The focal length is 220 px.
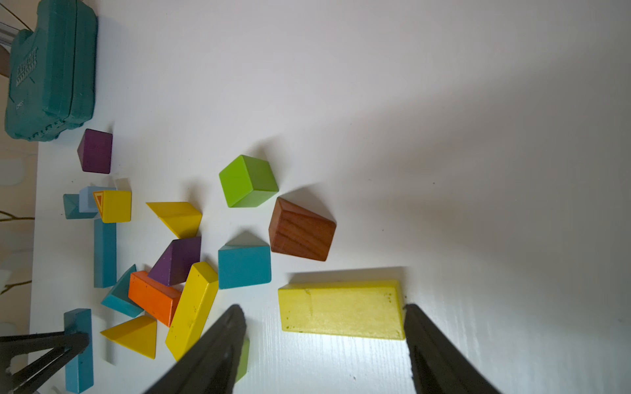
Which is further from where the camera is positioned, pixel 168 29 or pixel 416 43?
pixel 168 29

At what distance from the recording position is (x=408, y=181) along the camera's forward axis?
0.14 metres

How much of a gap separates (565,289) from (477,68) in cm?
11.9

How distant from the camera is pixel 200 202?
235mm

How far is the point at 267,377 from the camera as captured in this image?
0.611 feet

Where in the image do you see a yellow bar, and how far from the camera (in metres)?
(341, 317), 0.146 metres

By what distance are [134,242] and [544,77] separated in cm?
42.0

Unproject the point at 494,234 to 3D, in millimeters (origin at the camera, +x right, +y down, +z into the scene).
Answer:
(98, 21, 123)

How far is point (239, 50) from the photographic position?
21.9 centimetres

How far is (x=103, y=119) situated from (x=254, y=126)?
0.33 meters

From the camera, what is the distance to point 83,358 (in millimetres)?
287

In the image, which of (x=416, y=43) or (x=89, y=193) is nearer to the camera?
(x=416, y=43)

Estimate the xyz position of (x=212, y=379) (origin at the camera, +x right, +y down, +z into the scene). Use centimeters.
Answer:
(-3.6, 5.9, 7.5)

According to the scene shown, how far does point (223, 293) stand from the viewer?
0.707 feet

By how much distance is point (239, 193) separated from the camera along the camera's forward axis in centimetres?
16.9

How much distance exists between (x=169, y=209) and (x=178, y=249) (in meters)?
0.04

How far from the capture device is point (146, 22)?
30.5 centimetres

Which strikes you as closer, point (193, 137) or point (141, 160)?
point (193, 137)
